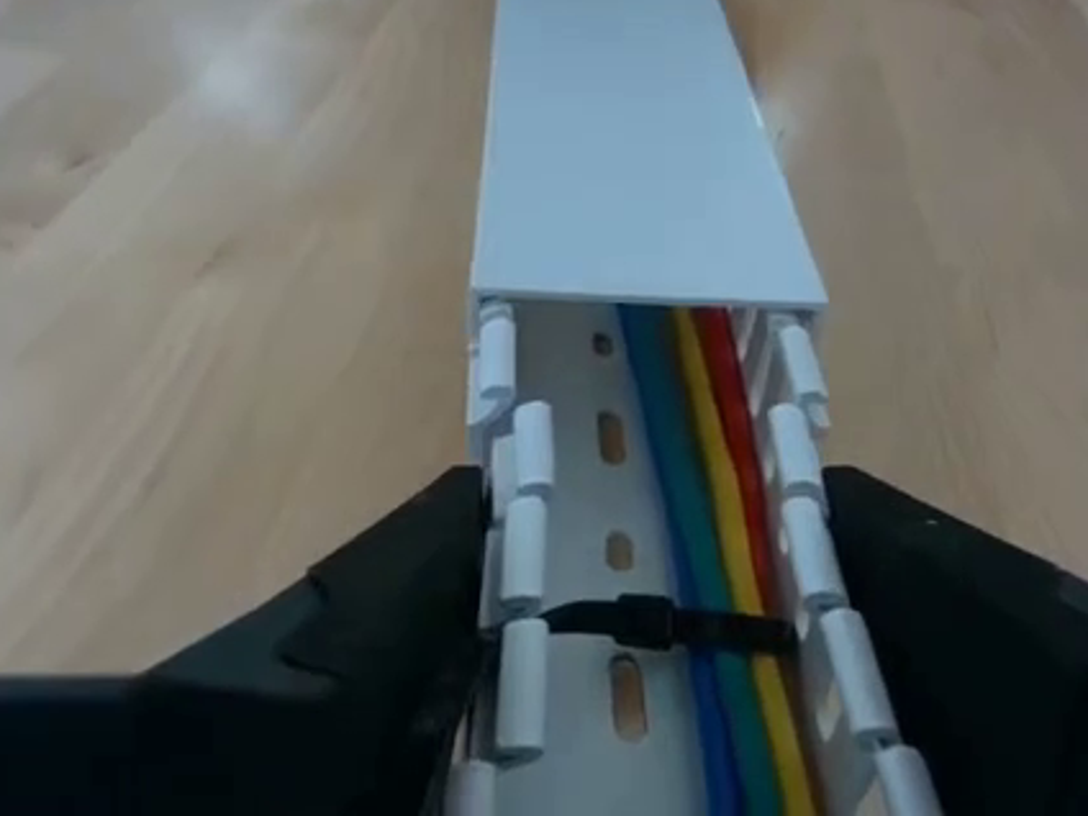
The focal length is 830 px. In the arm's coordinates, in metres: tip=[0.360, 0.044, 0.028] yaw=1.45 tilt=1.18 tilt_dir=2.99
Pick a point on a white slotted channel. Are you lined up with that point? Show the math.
White slotted channel: at (509, 509)
Where the gripper would land, going straight down: (650, 589)
Gap right in the image ≈ -0.020 m
Gap up in the image ≈ -0.009 m (as if seen from straight overhead; perspective puts the point's pixel above the landing spot)
Image right, in the arm's axes = (cos(yaw), sin(yaw)) = (cos(1.45), sin(1.45)) = (0.121, 0.993)
Image up, in the arm's axes = (-sin(yaw), cos(yaw)) = (-0.993, 0.121)
Move = gap right · image right + gap up · image up = -0.020 · (0.121, 0.993) + (-0.009) · (-0.993, 0.121) = (0.007, -0.021) m
Target = tip + move = (0.360, 0.044) + (0.007, -0.021) = (0.367, 0.023) m
Distance to move = √(0.007² + (-0.021)²) = 0.022 m
Lined up (within 0.02 m)? 0.022 ≥ 0.02, so no
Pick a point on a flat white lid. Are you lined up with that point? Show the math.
Flat white lid: at (629, 111)
Where the gripper would land, going straight down: (650, 589)
Gap right in the image ≈ -0.003 m
Gap up in the image ≈ 0.076 m
Image right, in the arm's axes = (cos(yaw), sin(yaw)) = (cos(1.45), sin(1.45)) = (0.121, 0.993)
Image up, in the arm's axes = (-sin(yaw), cos(yaw)) = (-0.993, 0.121)
Move = gap right · image right + gap up · image up = -0.003 · (0.121, 0.993) + 0.076 · (-0.993, 0.121) = (-0.076, 0.006) m
Target = tip + move = (0.360, 0.044) + (-0.076, 0.006) = (0.284, 0.050) m
Distance to move = √((-0.076)² + 0.006²) = 0.076 m
Lined up (within 0.02 m)? 0.076 ≥ 0.02, so no
